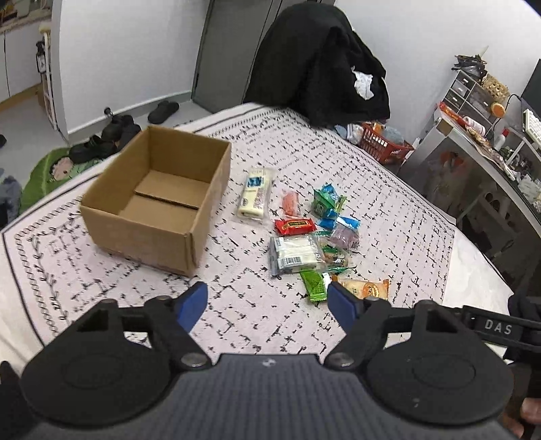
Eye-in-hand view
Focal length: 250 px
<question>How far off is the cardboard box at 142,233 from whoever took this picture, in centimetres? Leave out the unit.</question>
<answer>25.4</answer>
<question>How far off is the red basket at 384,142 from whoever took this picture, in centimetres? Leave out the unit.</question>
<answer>65.8</answer>
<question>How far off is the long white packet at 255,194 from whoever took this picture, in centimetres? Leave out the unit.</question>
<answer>42.5</answer>
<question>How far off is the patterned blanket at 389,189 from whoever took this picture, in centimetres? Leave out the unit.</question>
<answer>59.0</answer>
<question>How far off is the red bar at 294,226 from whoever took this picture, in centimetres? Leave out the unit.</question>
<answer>41.2</answer>
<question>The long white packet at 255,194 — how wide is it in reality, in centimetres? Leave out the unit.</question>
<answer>4.5</answer>
